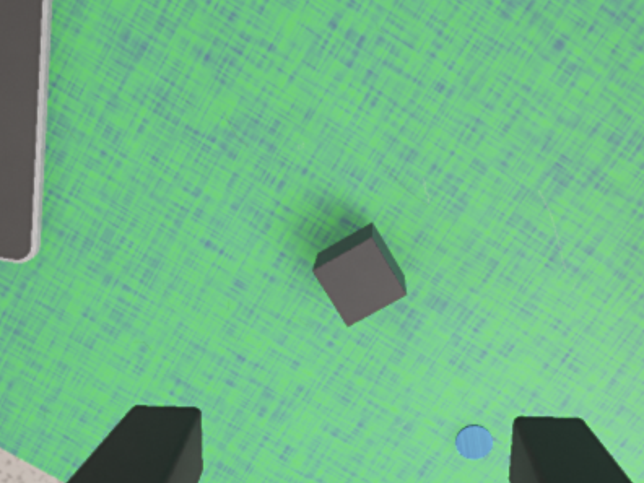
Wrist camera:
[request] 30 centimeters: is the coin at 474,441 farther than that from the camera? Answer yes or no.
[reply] yes
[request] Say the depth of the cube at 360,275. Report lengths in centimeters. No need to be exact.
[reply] around 37 centimeters
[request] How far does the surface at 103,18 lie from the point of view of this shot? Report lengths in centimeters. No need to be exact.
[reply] around 38 centimeters
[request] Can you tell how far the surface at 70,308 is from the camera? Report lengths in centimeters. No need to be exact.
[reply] around 42 centimeters
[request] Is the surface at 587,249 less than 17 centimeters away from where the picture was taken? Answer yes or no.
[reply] no
